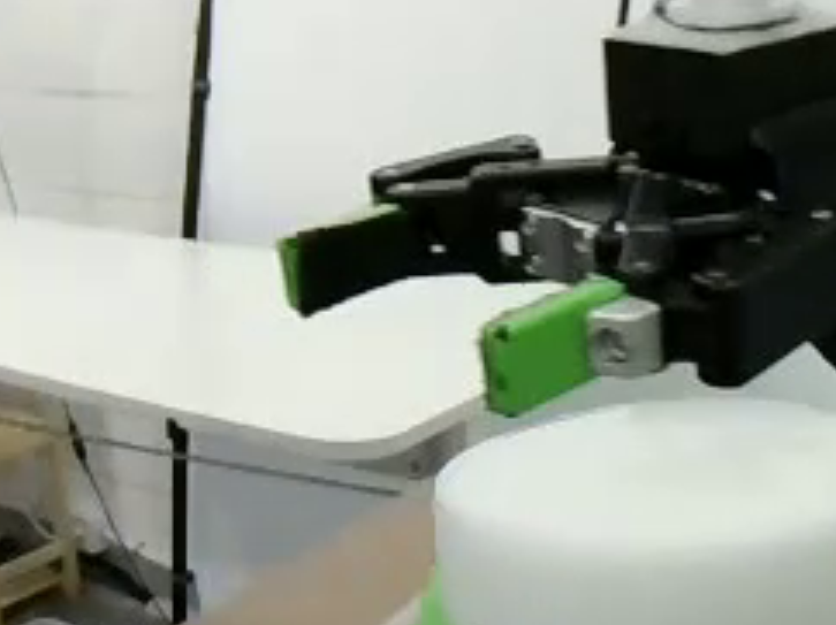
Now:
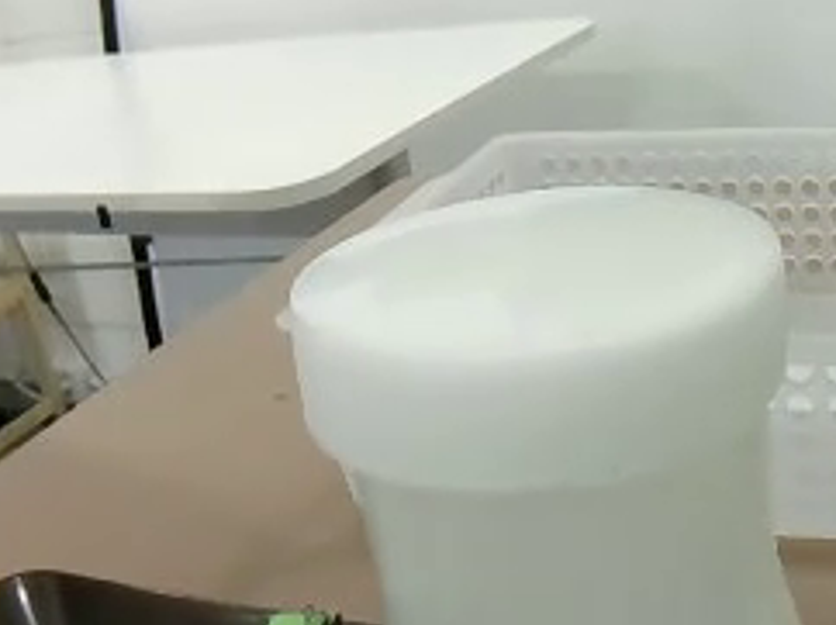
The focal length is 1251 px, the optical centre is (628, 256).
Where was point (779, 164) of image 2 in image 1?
hidden
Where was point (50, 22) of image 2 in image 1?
[131, 183]
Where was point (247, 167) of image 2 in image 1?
[314, 408]
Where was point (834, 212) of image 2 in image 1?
out of view
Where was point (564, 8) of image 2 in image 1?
hidden
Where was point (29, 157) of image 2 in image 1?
[102, 343]
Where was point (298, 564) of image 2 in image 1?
out of view
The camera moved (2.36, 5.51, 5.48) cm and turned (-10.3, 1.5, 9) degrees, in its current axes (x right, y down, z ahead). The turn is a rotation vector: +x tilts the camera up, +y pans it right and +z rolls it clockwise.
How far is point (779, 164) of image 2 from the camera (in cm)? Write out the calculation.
Same point in image 1: hidden, so can't triangulate
Depth by eye ≈ 53.4 cm
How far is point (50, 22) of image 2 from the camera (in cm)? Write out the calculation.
Same point in image 1: (131, 183)
Lens distortion: too large to triangulate
Depth by eye ≈ 209.8 cm
